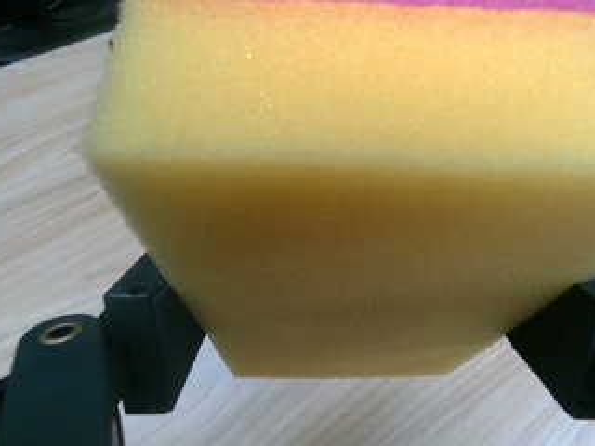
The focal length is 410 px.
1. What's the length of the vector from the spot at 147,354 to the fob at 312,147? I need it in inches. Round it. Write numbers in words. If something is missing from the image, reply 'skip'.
skip
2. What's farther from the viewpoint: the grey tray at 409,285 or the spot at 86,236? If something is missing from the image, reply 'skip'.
skip
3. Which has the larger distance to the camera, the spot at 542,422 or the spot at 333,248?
The spot at 542,422
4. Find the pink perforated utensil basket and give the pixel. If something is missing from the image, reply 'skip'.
skip
